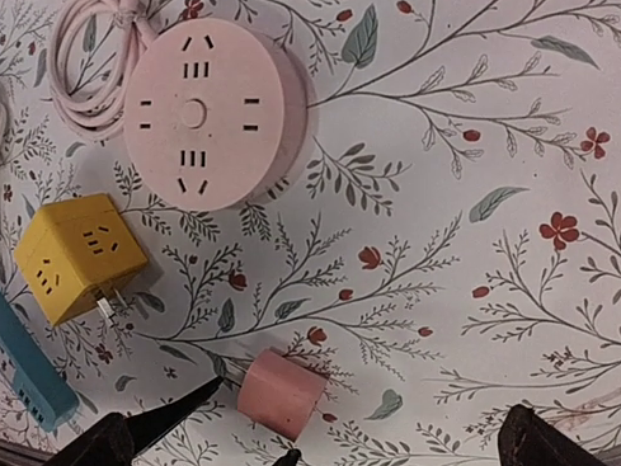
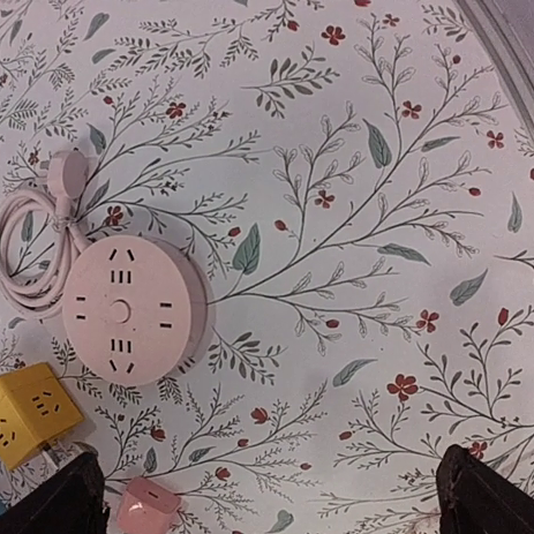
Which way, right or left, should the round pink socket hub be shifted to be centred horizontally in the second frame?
right
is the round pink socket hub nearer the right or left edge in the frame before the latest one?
left
